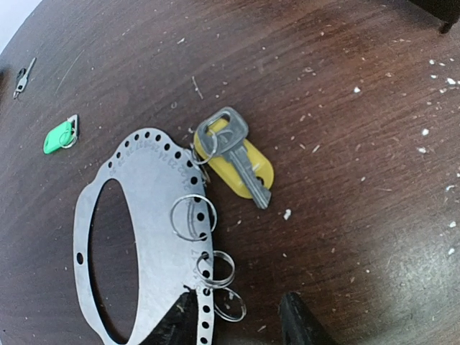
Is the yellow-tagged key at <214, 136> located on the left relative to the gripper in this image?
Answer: yes
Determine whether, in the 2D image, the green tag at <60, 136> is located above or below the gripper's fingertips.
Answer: above
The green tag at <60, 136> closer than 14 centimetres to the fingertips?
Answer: no
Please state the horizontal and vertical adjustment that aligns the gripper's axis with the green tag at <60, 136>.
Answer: left by 0.153 metres, up by 0.050 metres
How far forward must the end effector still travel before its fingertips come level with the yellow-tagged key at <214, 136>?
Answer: 0.054 metres
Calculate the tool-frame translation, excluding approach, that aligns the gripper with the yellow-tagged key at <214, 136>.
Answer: left by 0.013 metres, up by 0.056 metres
